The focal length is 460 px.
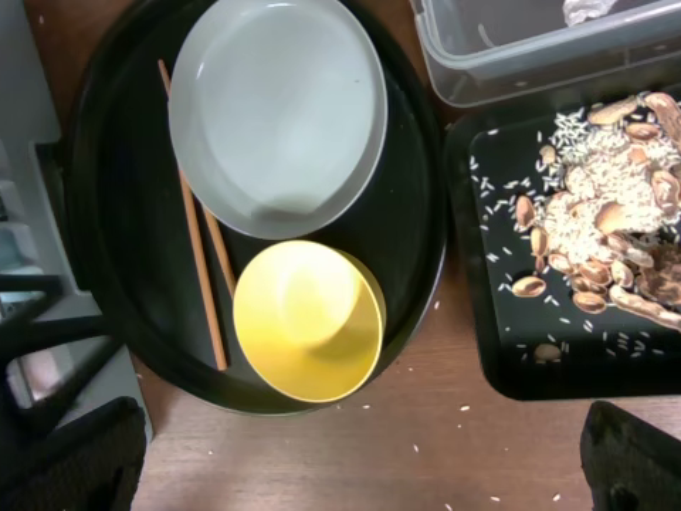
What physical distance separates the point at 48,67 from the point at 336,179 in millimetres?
325

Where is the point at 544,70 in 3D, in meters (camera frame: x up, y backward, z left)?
(0.116, -0.282, -0.128)

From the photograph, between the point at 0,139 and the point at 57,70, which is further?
the point at 57,70

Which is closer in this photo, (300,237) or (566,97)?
(566,97)

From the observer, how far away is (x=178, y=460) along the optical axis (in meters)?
0.479

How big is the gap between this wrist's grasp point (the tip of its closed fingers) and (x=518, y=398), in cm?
23.7

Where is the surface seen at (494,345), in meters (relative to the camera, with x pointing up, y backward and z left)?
(-0.064, -0.324, -0.110)

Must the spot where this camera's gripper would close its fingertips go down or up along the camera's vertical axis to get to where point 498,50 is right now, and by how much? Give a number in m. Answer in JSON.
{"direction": "up", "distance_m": 0.135}

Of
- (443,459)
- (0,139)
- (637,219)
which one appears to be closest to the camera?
(637,219)

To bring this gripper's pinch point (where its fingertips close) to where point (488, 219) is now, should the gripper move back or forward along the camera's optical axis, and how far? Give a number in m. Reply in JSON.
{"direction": "forward", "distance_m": 0.222}

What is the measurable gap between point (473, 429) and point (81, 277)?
1.248 feet

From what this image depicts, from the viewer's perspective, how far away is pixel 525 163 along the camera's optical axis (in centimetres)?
30.2

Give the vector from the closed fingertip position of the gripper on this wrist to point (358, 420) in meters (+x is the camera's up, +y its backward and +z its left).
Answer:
(-0.105, -0.293, -0.011)

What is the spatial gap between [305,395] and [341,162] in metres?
0.177

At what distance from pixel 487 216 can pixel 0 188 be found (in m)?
0.411

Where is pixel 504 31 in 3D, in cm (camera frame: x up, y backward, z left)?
(14.6, -29.4, -10.7)

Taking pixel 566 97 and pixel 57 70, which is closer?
pixel 566 97

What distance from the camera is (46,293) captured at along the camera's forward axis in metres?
0.298

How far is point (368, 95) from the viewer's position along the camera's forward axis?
334 millimetres

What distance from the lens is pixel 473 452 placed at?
0.352 meters

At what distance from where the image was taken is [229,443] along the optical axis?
44.8 centimetres

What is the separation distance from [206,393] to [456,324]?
23.6cm

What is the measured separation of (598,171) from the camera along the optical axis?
0.284 meters

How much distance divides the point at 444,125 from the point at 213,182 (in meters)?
0.194

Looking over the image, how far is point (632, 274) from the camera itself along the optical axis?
0.932ft

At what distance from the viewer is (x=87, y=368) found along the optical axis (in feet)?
0.797

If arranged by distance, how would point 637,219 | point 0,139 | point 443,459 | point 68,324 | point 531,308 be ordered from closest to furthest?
point 68,324 < point 637,219 < point 531,308 < point 443,459 < point 0,139
